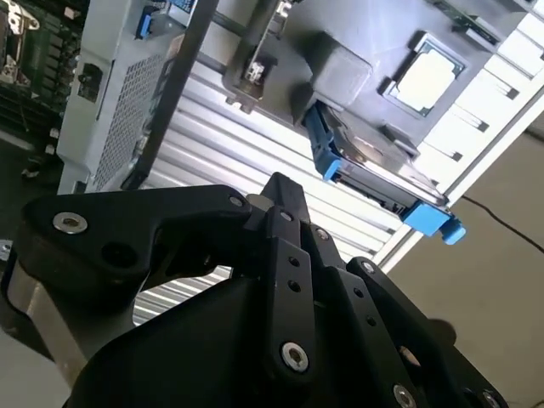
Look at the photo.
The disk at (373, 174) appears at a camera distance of 22 cm.
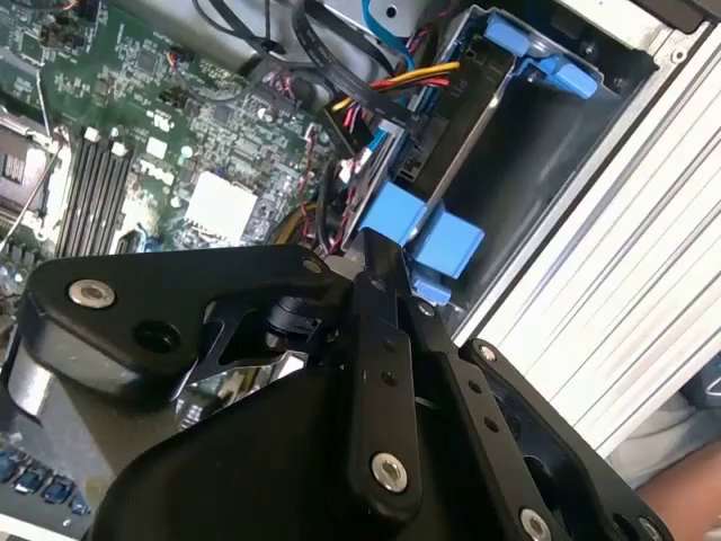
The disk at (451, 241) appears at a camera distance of 20 cm.
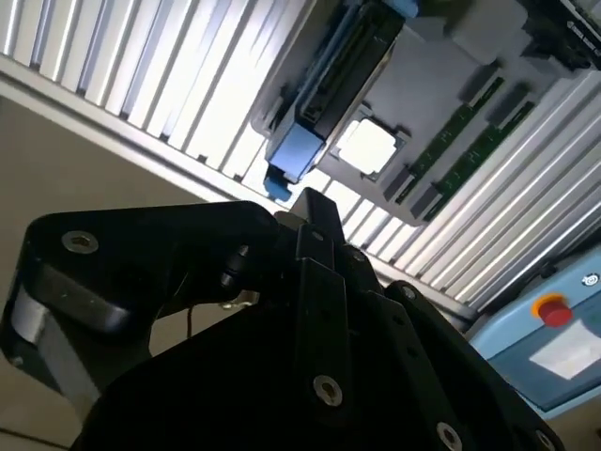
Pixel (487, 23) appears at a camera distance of 18 cm.
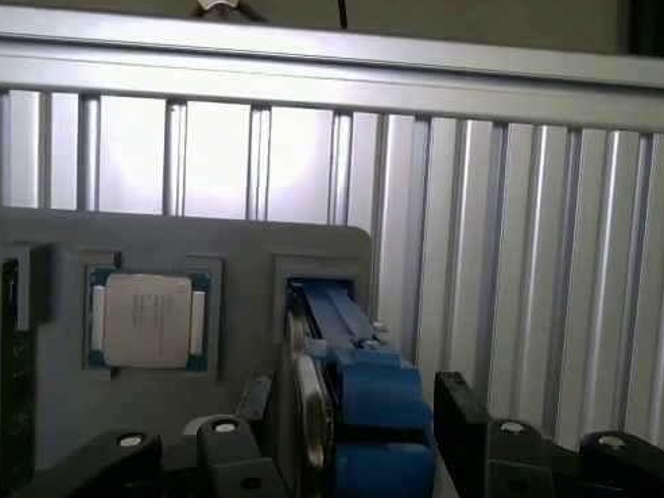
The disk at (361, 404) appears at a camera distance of 11 cm.
